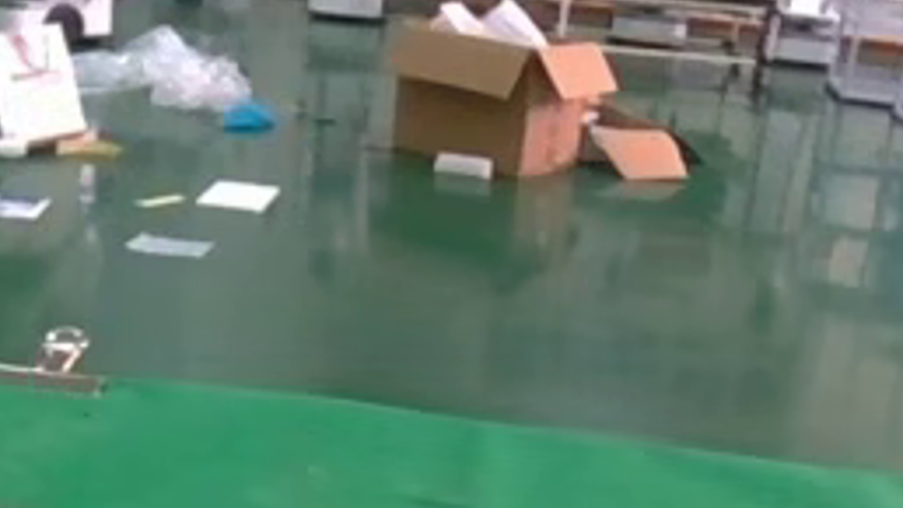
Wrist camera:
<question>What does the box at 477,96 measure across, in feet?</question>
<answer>1.1ft.</answer>
